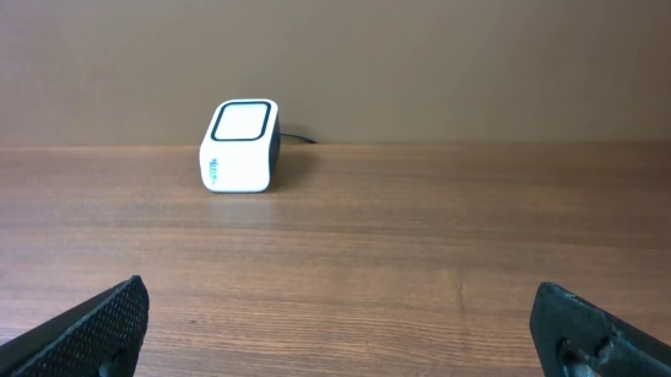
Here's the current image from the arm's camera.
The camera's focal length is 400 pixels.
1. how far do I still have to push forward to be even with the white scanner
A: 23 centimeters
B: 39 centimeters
B
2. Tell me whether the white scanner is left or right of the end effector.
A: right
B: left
B
